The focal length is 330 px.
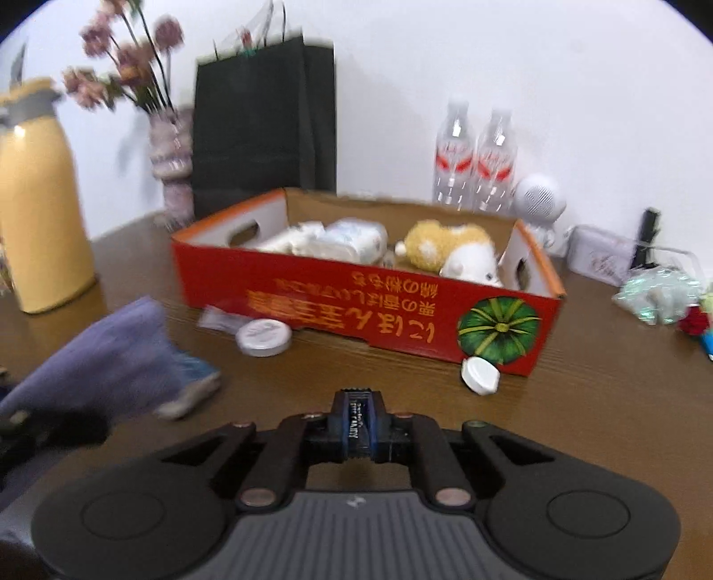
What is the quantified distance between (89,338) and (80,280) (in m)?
0.34

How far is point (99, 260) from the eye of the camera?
42.9 centimetres

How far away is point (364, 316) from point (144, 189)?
0.85 meters

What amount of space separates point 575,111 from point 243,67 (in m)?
0.54

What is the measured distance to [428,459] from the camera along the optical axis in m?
0.07

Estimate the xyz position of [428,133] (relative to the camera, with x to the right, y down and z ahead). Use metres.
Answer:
(0.115, -0.310, 0.475)

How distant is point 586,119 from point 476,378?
48.3cm

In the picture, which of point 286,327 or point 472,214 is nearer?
point 286,327

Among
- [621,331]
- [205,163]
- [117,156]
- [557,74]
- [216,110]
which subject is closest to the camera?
[621,331]

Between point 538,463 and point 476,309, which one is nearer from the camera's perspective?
point 538,463

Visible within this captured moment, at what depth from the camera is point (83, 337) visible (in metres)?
0.11

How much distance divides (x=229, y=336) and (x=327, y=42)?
53.5 centimetres

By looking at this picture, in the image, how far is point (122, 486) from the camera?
0.05 metres

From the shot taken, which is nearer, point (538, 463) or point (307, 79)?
point (538, 463)

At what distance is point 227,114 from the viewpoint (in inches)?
17.61

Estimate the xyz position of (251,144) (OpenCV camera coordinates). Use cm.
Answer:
(-17.3, -28.5, 45.8)

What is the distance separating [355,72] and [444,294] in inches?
18.73

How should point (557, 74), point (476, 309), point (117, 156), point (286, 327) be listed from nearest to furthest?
1. point (476, 309)
2. point (286, 327)
3. point (557, 74)
4. point (117, 156)

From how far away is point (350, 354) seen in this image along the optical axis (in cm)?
25.3

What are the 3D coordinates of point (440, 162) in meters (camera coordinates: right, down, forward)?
(0.123, -0.241, 0.448)

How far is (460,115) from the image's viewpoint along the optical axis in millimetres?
415

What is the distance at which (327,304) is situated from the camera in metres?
0.25

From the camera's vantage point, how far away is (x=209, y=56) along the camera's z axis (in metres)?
0.49
